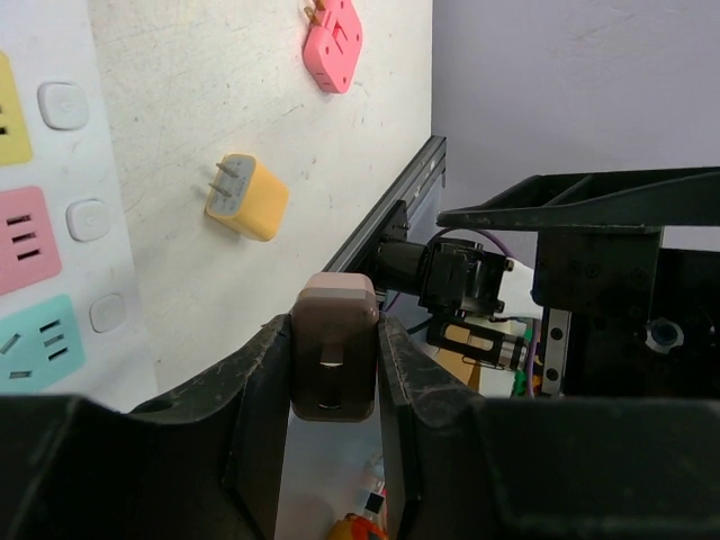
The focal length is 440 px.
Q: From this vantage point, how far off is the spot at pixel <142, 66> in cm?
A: 21.1 cm or so.
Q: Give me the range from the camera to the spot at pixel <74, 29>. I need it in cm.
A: About 15.2 cm.
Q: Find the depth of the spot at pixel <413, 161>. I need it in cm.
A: 65.1 cm.
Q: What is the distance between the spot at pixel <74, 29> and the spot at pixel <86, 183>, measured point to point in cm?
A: Roughly 5.3 cm.
